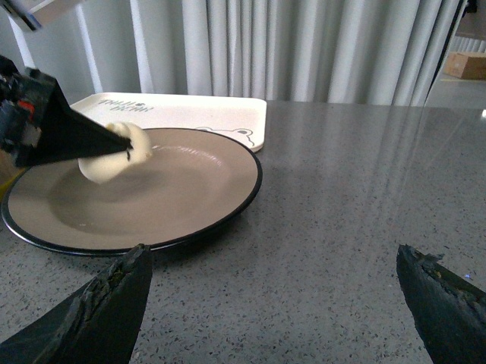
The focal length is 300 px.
1. How deep is the bun relative to the fingertips, in the gripper's pointing direction?
1. 166 mm 2. 502 mm 3. 289 mm 4. 96 mm
1.
2. In the left-right direction, how far is the bun from the fingers?
1. 130 mm to the left 2. 130 mm to the right
1.
3. In which lateral direction, left or right, does the plate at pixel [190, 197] sit relative to the gripper?
1. left 2. right
1.
